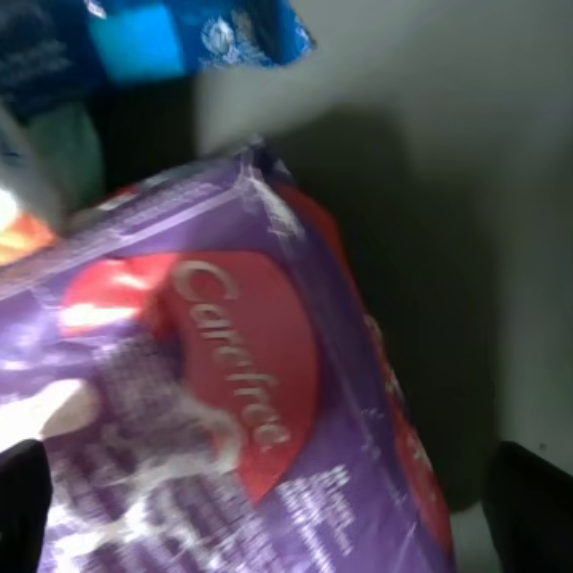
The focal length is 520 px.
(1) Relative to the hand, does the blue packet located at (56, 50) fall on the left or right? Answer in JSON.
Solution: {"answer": "left"}
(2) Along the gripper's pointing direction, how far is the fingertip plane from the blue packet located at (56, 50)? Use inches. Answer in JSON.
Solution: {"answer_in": 2.0}
